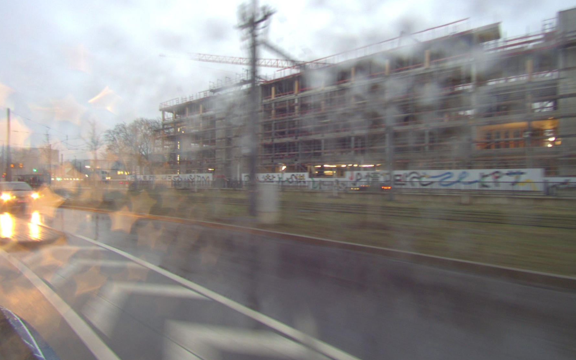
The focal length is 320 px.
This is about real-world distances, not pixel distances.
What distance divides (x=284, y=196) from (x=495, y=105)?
2697 centimetres

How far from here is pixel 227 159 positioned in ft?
211

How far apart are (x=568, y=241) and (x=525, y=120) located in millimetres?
34642

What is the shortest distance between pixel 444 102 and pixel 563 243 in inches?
1607

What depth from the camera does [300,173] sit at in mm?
51044

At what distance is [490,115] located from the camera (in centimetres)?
4546

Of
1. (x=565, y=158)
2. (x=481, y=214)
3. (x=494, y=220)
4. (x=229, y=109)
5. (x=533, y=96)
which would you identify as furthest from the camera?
(x=229, y=109)

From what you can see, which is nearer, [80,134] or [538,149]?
[80,134]

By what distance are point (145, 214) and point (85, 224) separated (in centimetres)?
246

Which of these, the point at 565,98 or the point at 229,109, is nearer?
the point at 565,98

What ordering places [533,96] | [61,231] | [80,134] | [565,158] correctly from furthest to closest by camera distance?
[533,96] → [565,158] → [80,134] → [61,231]

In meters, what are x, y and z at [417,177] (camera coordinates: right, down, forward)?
(14.53, -0.30, 36.22)

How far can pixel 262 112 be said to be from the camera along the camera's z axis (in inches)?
2409

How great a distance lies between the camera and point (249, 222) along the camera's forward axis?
9.84m

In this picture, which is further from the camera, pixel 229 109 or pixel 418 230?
pixel 229 109

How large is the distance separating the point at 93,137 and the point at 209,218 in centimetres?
1603

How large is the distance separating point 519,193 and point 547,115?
527 inches

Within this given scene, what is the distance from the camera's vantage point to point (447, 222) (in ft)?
40.3

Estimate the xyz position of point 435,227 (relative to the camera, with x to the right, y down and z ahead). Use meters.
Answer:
(4.59, 1.43, 10.09)

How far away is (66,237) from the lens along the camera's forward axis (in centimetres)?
803

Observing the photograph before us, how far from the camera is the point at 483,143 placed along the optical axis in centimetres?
3877

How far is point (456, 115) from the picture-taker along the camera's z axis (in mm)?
40534

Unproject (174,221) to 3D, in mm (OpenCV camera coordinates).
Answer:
(-3953, 1426, 11220)
